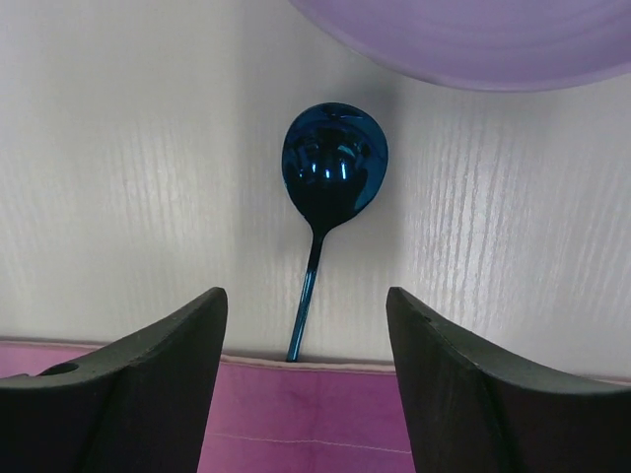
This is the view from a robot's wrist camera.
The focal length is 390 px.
In camera coordinates, point (292, 242) has a depth of 17.1 cm.
Seen from the camera, point (584, 100) lies at a depth of 14.0 cm.
Between point (189, 256) and point (592, 44), the greater distance from the camera belongs to point (189, 256).
The z-distance from the camera to point (362, 197) is 14.2 cm.
Relative to the camera, point (143, 129) sits at a depth of 16.0 cm.
Point (365, 319) has a depth from the camera of 18.1 cm.
